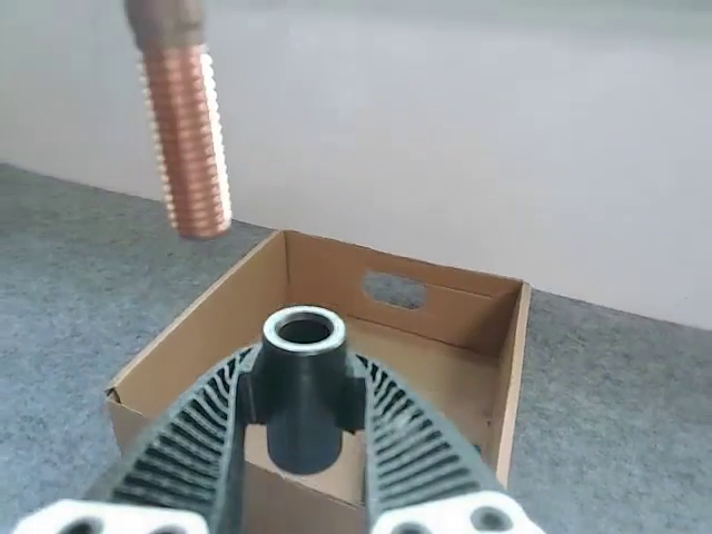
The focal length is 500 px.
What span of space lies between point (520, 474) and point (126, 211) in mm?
476

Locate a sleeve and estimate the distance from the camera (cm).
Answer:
(302, 417), 11.1 cm

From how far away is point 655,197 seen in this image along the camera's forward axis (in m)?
0.38

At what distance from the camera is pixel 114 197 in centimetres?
58.6

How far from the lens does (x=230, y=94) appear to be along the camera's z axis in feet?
1.56

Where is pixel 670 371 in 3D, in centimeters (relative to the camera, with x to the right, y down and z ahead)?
(22.8, 7.7, 37.4)

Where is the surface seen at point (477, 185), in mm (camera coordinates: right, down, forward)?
(96, -70, 424)

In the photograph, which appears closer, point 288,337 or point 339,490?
point 288,337

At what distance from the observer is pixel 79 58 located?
52.3 cm

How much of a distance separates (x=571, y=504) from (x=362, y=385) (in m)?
0.23

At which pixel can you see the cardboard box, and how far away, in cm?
(451,306), 37.1 cm

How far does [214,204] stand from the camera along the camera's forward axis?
0.244 ft

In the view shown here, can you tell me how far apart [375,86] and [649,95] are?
201 millimetres

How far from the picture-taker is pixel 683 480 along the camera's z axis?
29.3 cm

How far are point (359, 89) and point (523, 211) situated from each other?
0.561 ft

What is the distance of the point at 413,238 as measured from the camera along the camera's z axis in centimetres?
47.5

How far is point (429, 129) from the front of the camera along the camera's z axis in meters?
0.41

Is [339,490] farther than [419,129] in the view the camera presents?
No

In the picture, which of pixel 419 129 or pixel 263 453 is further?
pixel 419 129
